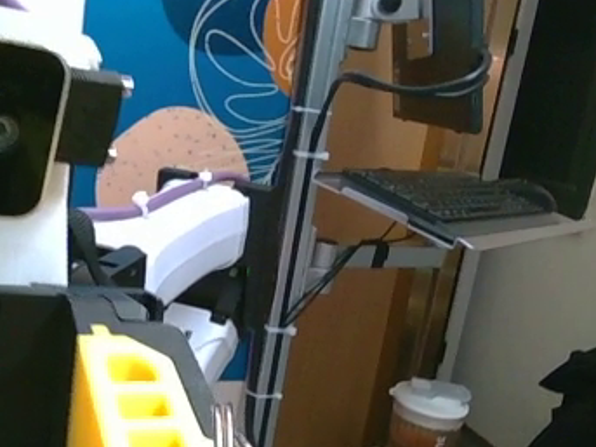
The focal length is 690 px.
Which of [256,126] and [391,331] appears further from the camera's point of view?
[391,331]

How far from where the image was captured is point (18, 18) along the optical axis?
14.5cm

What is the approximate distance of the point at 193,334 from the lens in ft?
1.629

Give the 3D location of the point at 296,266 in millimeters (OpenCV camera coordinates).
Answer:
(-4, 50, 783)

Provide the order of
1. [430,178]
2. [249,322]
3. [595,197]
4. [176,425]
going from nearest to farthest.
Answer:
[176,425] < [249,322] < [430,178] < [595,197]

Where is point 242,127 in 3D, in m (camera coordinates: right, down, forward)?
(-0.062, -0.104, 0.750)

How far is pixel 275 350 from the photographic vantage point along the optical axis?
80.0 centimetres

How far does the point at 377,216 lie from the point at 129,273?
579 mm

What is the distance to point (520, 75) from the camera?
2679 mm

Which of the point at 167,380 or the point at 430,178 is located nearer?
the point at 167,380

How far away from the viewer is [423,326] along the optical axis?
3.759ft

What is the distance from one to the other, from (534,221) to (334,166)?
0.997 feet

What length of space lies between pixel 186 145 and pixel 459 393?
18.04 inches

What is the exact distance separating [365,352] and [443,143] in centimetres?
36.0

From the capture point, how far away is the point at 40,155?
0.148m

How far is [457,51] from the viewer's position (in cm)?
64.1

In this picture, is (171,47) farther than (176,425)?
Yes

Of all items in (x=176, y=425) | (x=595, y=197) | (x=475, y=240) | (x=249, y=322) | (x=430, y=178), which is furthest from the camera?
(x=595, y=197)

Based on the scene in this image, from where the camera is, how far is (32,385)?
0.155 metres

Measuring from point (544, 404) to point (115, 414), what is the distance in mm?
2663

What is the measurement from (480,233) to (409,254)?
0.610ft

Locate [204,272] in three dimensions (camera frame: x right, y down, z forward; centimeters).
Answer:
(-6.1, 3.1, 43.5)

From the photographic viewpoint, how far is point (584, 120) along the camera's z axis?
246.3 centimetres
